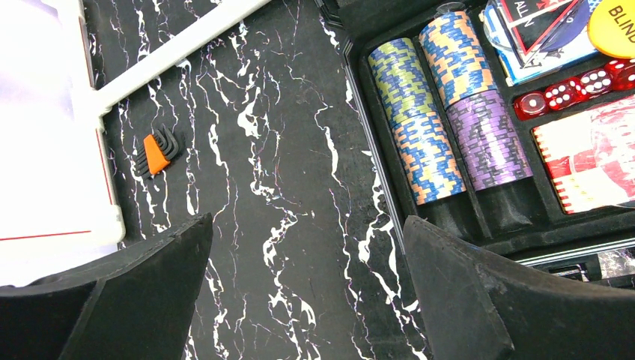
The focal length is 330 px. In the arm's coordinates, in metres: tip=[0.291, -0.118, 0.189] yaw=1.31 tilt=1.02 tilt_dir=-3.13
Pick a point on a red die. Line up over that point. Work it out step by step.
Red die: pixel (530, 104)
Going straight down, the gripper lands at: (383, 215)
Offset right in the picture ≈ 0.118 m
Offset up in the picture ≈ 0.083 m
Picture right, in the arm's axes = (cos(yaw), sin(yaw)) = (cos(1.31), sin(1.31)) = (0.258, 0.966)
Picture up, in the arm's axes = (-sin(yaw), cos(yaw)) = (-0.966, 0.258)
Move = offset right · picture right + offset up · picture up = 0.118 · (0.258, 0.966) + 0.083 · (-0.966, 0.258) = (-0.050, 0.135) m
New position = tip + move = (0.291, -0.118) + (-0.050, 0.135) = (0.241, 0.017) m
Distance to move = √((-0.050)² + 0.135²) = 0.144 m
Lined up before moving (within 0.02 m)? 0.144 ≥ 0.02, so no
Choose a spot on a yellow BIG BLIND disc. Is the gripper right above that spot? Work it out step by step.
Yellow BIG BLIND disc: pixel (612, 22)
Going straight down, the gripper lands at: (383, 215)
Offset right in the picture ≈ 0.164 m
Offset up in the picture ≈ 0.130 m
Picture right, in the arm's axes = (cos(yaw), sin(yaw)) = (cos(1.31), sin(1.31)) = (0.258, 0.966)
Picture up, in the arm's axes = (-sin(yaw), cos(yaw)) = (-0.966, 0.258)
Move = offset right · picture right + offset up · picture up = 0.164 · (0.258, 0.966) + 0.130 · (-0.966, 0.258) = (-0.083, 0.192) m
New position = tip + move = (0.291, -0.118) + (-0.083, 0.192) = (0.208, 0.074) m
Distance to move = √((-0.083)² + 0.192²) = 0.209 m
Lined up (within 0.02 m)? 0.209 ≥ 0.02, so no
